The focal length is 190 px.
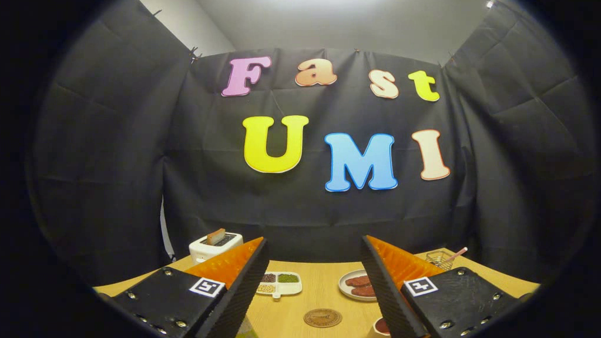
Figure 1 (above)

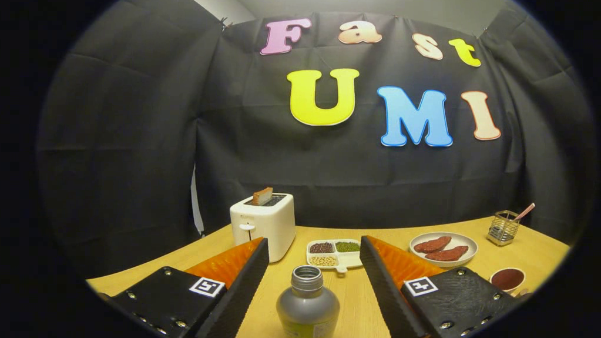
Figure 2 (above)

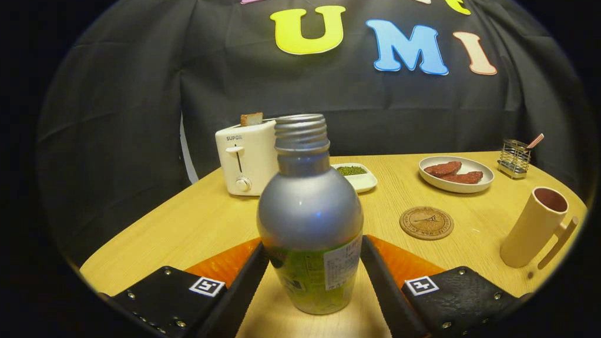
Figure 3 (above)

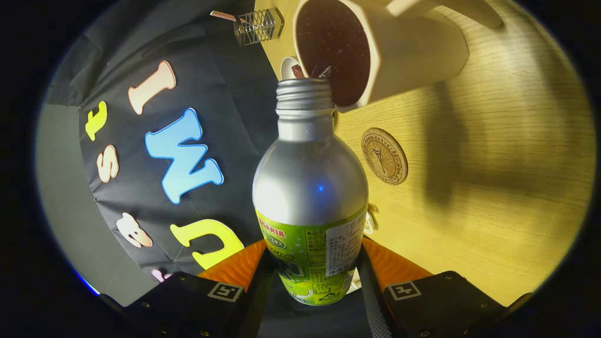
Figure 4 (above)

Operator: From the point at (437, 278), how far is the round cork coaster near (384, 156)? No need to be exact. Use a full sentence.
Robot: The round cork coaster near (384, 156) lies at a distance from the point at (437, 278) of about 21 cm.
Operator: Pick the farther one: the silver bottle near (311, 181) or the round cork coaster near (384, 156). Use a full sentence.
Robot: Between the silver bottle near (311, 181) and the round cork coaster near (384, 156), the greater distance from the camera belongs to the round cork coaster.
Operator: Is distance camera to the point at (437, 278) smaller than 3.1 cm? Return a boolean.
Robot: false
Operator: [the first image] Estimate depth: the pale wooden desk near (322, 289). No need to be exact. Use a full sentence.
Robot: In camera coordinates, the pale wooden desk near (322, 289) has a depth of 46 cm.
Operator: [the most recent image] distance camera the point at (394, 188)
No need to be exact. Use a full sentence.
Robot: Relative to the camera, the point at (394, 188) sits at a depth of 26 cm.
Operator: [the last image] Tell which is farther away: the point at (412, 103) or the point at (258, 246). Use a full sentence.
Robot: Of the pair the point at (412, 103) and the point at (258, 246), the one farther out is the point at (412, 103).
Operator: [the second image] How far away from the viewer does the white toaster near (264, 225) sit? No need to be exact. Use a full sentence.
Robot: Measured from the camera, the white toaster near (264, 225) is 38 cm away.
